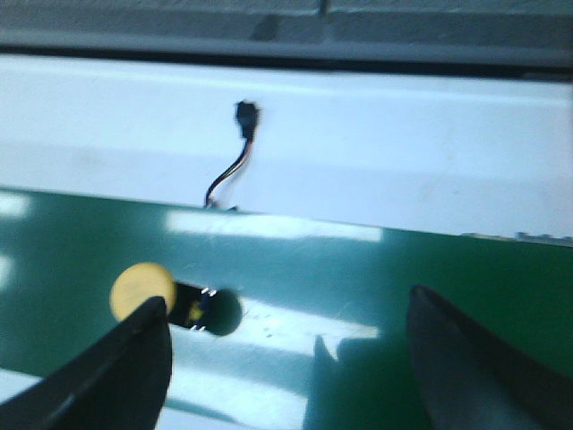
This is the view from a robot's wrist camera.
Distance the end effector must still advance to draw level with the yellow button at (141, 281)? Along where the gripper points, the separation between its tips and the yellow button at (141, 281) is 13 cm.
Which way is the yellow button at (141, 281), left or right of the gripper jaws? Relative to my fingers, the yellow button at (141, 281) is on my left.
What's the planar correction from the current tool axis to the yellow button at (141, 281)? To line the gripper up with the yellow button at (141, 281) in its own frame, it should move 8 cm left and 6 cm down.
